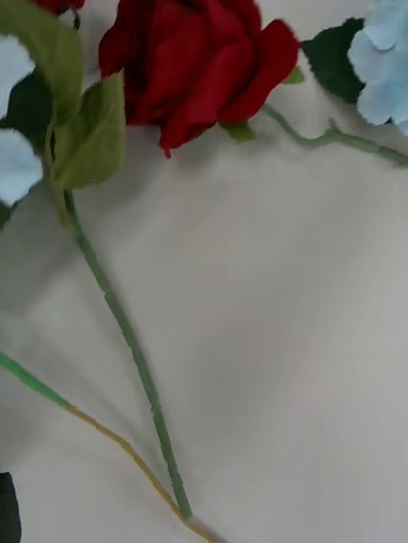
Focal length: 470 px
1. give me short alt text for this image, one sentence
Red and pale blue artificial flowers with green stems lie on a plain light surface.
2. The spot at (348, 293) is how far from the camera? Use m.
Roughly 0.295 meters
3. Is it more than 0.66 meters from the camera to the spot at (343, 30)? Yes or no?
No
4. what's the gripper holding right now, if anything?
nothing that I can see
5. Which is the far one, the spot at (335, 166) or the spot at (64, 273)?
The spot at (335, 166)
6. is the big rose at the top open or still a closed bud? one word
open
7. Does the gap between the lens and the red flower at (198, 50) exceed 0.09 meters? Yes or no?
Yes
